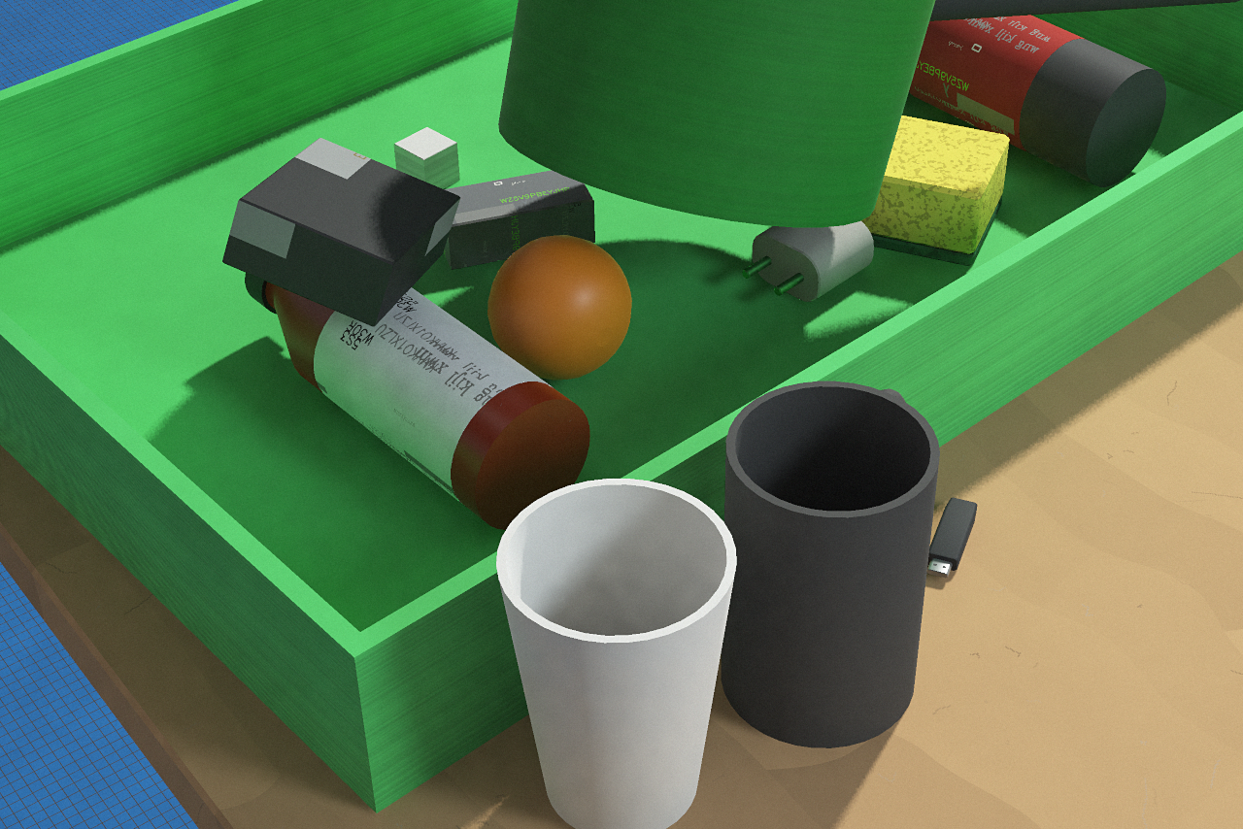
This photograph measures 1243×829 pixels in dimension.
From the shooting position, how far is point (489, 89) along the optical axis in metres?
1.046

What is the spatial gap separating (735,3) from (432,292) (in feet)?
0.733

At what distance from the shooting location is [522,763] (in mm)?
691

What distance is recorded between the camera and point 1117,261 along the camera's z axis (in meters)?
0.847

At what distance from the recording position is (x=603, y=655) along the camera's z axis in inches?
23.40

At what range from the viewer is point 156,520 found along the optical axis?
0.717 metres

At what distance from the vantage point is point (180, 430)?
83.0 cm

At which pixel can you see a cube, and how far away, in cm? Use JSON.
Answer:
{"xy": [428, 157], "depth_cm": 95.4}

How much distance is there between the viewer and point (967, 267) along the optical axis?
35.95 inches

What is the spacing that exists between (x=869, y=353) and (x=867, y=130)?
104mm

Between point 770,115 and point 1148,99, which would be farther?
point 1148,99

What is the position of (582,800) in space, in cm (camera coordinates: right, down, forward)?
(-1.3, 12.6, 65.3)

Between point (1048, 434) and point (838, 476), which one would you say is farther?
point (1048, 434)

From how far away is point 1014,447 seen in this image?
0.818 metres

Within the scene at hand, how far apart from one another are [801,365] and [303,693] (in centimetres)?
28.3

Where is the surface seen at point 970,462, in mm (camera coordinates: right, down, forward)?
(142, 19, 811)

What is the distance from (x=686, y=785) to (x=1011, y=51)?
452 mm

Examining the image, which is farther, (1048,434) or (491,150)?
(491,150)
